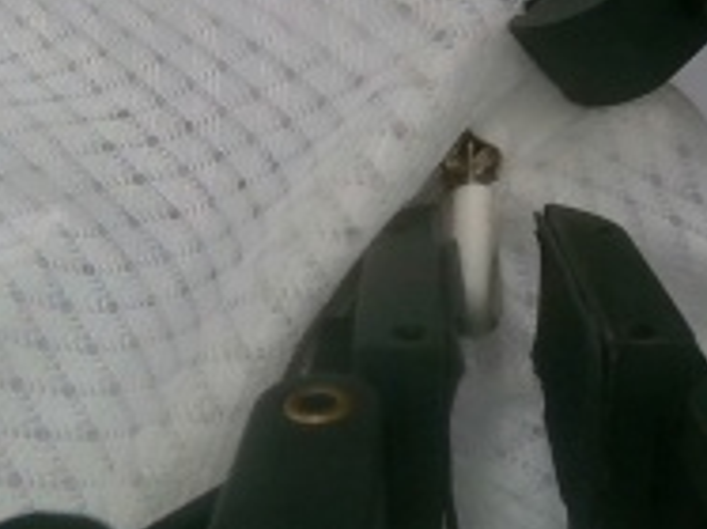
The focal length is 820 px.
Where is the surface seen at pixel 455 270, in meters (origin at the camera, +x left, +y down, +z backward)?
(-0.012, 0.001, -0.096)

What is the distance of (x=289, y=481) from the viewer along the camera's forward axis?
0.208 ft

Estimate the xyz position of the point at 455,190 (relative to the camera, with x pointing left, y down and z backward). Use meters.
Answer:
(-0.013, -0.009, -0.100)

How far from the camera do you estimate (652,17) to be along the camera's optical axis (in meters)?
0.10

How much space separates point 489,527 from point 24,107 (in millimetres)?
110

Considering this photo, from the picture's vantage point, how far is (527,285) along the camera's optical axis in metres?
0.10

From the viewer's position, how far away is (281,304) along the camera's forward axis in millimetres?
97

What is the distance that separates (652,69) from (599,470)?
0.06m

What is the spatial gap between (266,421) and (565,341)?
0.03 meters

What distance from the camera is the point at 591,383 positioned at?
73mm

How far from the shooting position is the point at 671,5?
9.9 cm

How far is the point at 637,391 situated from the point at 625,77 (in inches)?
2.13

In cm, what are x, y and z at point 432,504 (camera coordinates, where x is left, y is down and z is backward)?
(-0.7, 2.1, -7.2)

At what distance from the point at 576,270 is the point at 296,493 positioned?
0.127 feet

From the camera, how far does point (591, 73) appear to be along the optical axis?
0.11 meters

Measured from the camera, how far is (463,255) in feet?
0.32

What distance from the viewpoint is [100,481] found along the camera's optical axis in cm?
10.2
